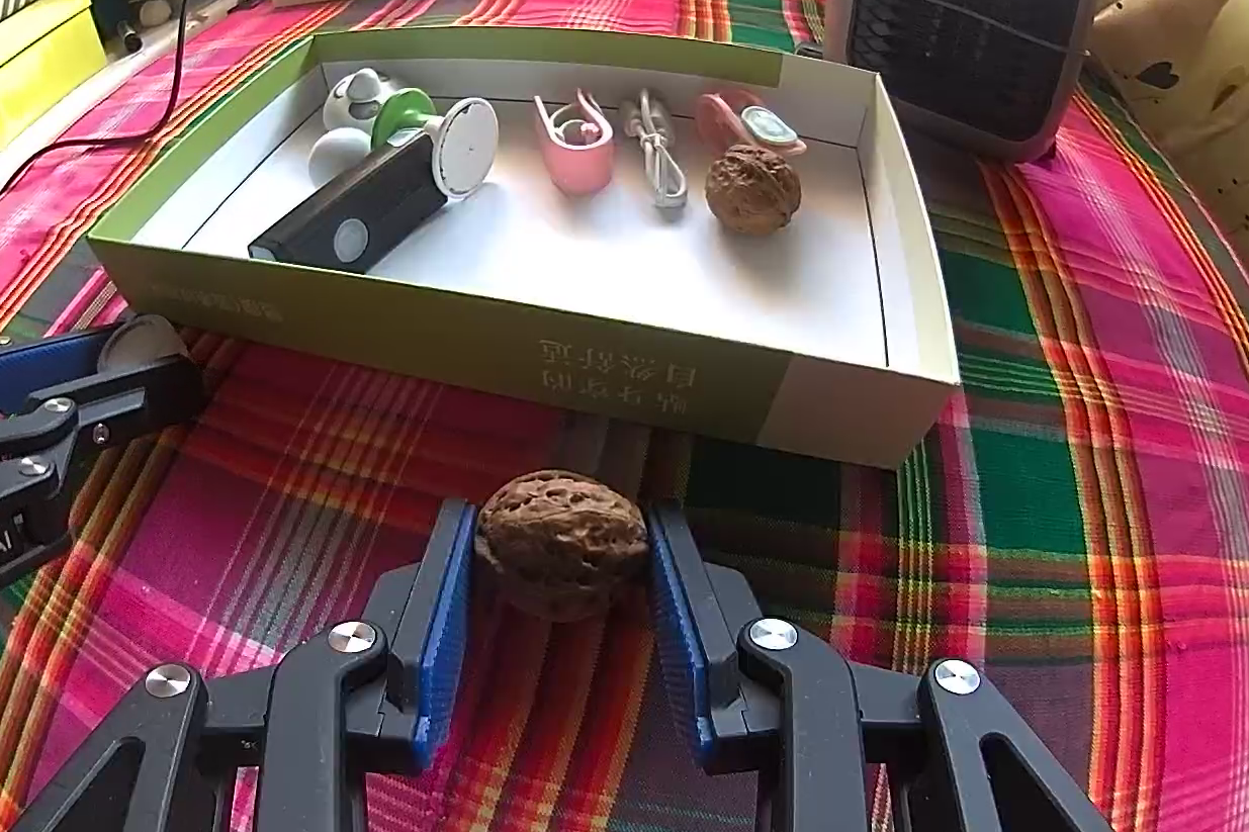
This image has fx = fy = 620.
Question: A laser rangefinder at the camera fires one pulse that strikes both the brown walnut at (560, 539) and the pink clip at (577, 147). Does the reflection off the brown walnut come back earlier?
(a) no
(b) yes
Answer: b

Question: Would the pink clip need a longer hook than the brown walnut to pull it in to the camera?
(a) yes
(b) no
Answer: a

